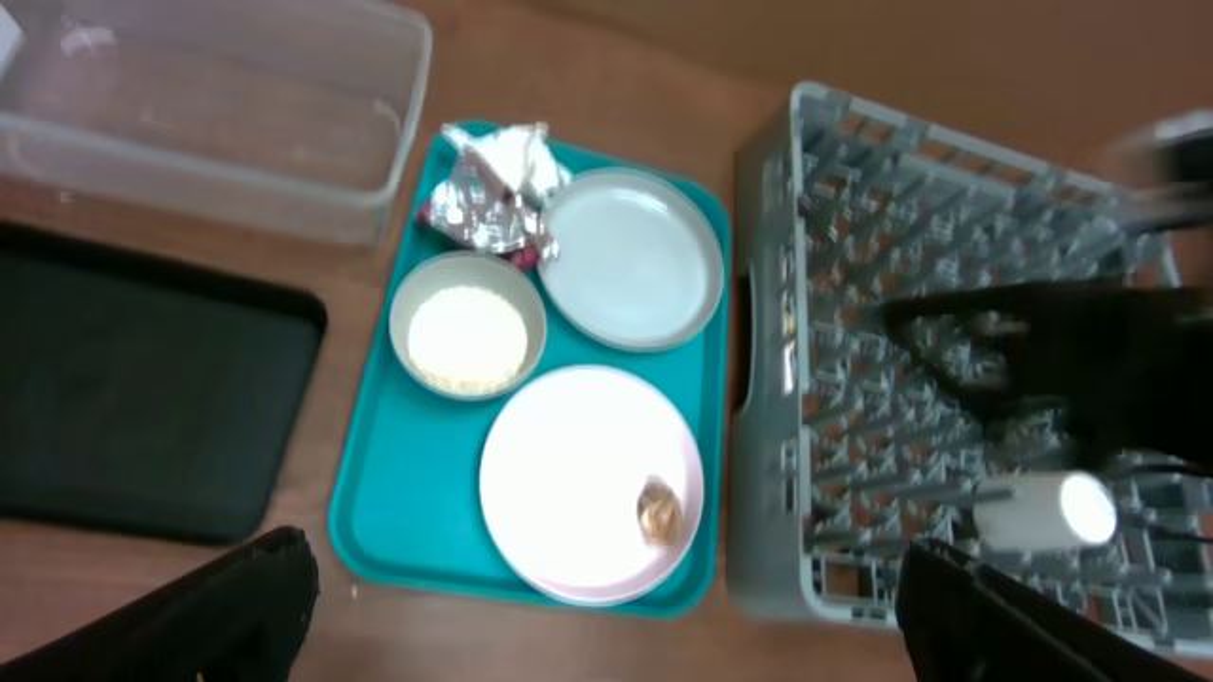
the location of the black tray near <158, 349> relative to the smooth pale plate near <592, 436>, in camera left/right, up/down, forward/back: 31.9 centimeters to the left, 7.4 centimeters up and 7.1 centimeters back
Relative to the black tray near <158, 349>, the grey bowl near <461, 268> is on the right in the image.
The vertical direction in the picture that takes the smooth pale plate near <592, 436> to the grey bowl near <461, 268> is up.
